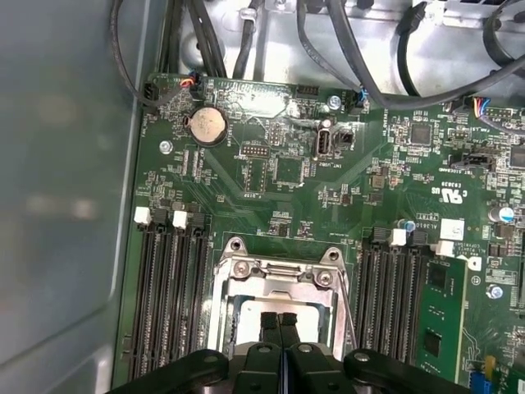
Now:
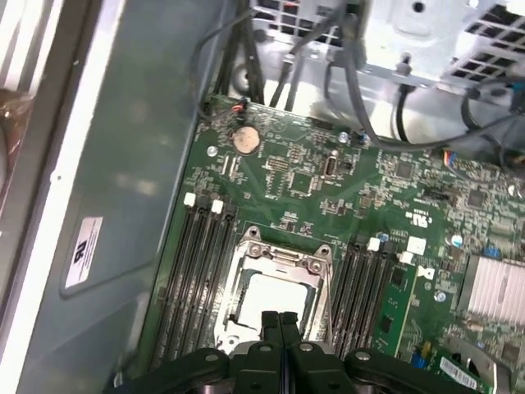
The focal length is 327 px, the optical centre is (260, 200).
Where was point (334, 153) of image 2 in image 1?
[325, 124]
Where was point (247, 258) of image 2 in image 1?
[232, 282]
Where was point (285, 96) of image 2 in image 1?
[252, 63]
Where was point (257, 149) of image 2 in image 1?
[224, 136]
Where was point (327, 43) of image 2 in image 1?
out of view
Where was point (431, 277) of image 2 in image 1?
[478, 268]
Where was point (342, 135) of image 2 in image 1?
[332, 99]
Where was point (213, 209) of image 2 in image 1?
[176, 224]
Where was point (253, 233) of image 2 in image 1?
[236, 246]
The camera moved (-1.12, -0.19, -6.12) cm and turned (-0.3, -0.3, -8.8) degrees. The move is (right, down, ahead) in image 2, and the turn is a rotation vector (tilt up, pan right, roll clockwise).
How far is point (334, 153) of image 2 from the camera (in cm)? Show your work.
Match in image 1: (325, 124)
Lens distortion: small
Corrected for the turn = (325, 124) rotated by (0.3, 0.3, 8.8) degrees = (338, 133)
Parallax in y = 133 − 153 = -20 px
Pixels from centre = 133 − 200 = -67 px
Depth = (focal length × move down − pixels from centre × move ahead) / parallax = (327 × (-0.19) − (-67) × (-6.12)) / (-20) = (-62.13 − 410.04) / (-20) = -472.17 / (-20) = 23.6 cm
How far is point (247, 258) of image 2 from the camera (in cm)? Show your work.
Match in image 1: (232, 282)
Lens distortion: small
Corrected for the turn = (232, 282) rotated by (0.3, 0.3, 8.8) degrees = (222, 275)
Parallax in x = 222 − 247 = -25 px
Pixels from centre = 222 − 260 = -38 px
Depth = (focal length × move right − pixels from centre × move ahead) / parallax = (327 × (-1.12) − (-38) × (-6.12)) / (-25) = (-366.24 − 232.56) / (-25) = -598.8 / (-25) = 24.0 cm
